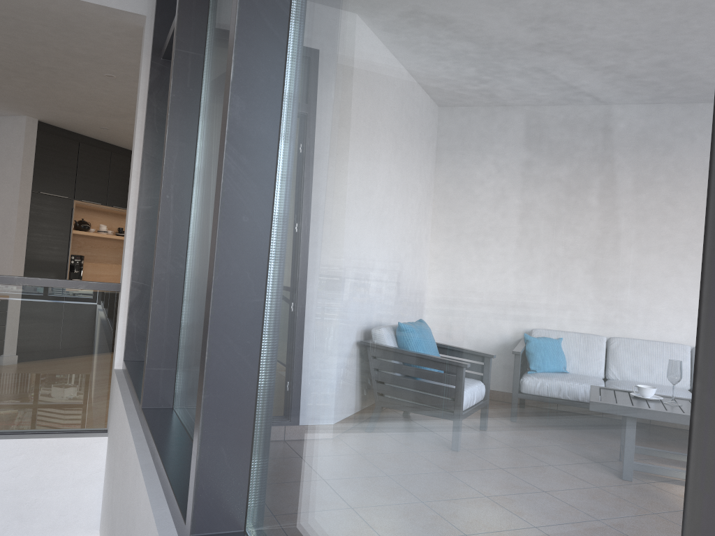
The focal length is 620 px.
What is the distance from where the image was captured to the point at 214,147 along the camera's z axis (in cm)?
219

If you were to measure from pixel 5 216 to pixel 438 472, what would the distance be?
7.22m

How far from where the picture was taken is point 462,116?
28.5 inches

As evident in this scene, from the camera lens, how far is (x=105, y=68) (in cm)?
478

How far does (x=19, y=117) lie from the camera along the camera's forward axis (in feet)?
22.1

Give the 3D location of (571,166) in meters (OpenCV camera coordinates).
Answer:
(0.19, -0.09, 0.55)

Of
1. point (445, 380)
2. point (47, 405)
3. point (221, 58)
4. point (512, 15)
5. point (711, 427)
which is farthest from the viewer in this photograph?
point (47, 405)

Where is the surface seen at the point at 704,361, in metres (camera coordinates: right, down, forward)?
(0.16, 0.04, 0.28)

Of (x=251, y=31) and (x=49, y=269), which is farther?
(x=49, y=269)

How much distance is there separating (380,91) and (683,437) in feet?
2.19

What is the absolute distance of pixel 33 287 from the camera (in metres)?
3.56

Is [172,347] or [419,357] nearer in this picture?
[419,357]

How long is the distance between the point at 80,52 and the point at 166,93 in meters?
1.26

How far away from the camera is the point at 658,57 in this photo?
0.47 m

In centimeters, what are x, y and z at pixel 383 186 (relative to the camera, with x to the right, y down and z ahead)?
(4, -12, 90)

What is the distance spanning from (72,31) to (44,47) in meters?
0.54

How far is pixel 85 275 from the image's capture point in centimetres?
840

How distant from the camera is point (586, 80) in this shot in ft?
1.78

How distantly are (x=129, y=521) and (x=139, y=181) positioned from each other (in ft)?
6.89

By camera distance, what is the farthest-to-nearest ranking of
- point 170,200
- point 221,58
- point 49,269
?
point 49,269 → point 170,200 → point 221,58

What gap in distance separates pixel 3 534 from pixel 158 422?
1907 mm

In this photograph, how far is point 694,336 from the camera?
426 mm

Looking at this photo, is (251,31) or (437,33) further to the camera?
(251,31)
